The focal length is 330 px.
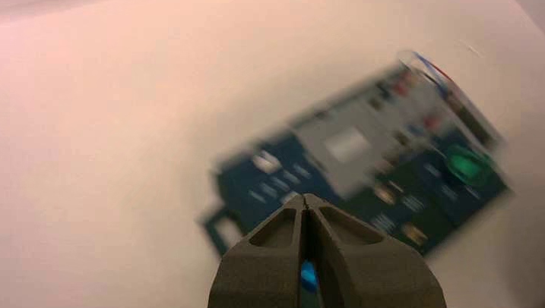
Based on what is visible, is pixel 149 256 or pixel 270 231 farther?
pixel 149 256

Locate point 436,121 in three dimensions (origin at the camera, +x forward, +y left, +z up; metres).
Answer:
(0.425, -0.216, 0.044)

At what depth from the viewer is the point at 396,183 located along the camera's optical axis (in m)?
0.387

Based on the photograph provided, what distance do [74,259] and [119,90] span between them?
239mm

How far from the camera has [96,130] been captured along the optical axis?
46.4 centimetres

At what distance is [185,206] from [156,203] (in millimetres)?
36

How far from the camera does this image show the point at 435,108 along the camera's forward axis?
0.432m

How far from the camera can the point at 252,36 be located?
1.816 feet

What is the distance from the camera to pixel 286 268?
77 millimetres

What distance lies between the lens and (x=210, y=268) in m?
0.412

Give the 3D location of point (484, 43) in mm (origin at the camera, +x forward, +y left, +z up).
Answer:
(604, -402, 210)

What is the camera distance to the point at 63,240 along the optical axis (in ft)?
1.339

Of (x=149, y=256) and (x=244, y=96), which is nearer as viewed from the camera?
(x=149, y=256)

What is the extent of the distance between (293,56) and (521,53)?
0.443 meters

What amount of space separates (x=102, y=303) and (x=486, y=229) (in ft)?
1.703

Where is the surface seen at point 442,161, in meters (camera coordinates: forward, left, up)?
(0.404, -0.213, -0.009)

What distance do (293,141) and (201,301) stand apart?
0.728 feet

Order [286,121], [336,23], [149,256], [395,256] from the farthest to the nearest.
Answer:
[336,23] → [286,121] → [149,256] → [395,256]

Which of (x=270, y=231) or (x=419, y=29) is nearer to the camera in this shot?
(x=270, y=231)

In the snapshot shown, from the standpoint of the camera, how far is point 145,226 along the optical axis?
42.3 cm

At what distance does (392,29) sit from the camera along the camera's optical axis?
0.592 m

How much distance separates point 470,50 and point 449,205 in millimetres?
365

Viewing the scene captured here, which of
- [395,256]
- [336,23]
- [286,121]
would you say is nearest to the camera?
[395,256]
